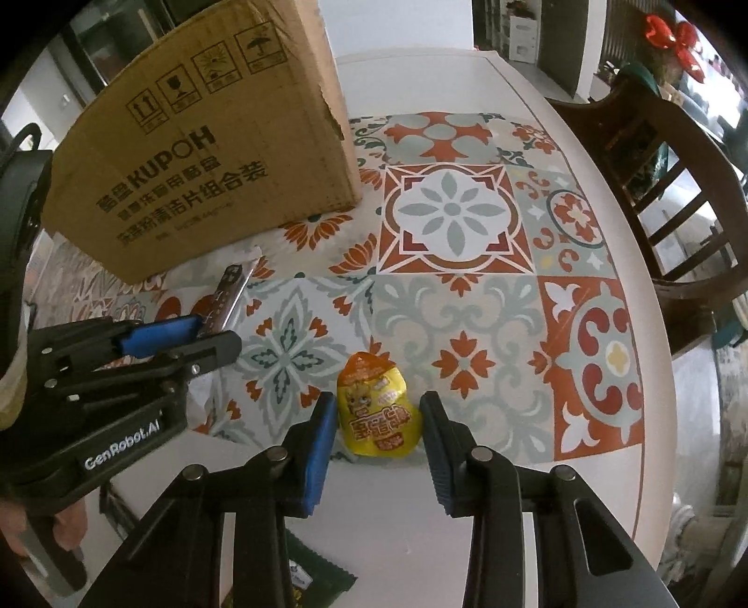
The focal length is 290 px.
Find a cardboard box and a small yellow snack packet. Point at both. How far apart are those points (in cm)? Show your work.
Cardboard box: pixel (211, 163), depth ≈ 11.8 cm
Small yellow snack packet: pixel (377, 411), depth ≈ 10.8 cm
Difference across the image ≈ 14.9 cm
Depth difference = 11.8 - 10.8 = 1.0 cm
Distance = √(difference across the image² + depth difference²) = √(14.9² + 1.0²) = 14.9 cm
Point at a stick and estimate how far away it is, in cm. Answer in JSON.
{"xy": [229, 290], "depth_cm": 15.1}
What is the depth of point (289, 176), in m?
0.142
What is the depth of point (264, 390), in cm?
14.1
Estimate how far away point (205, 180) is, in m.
0.128
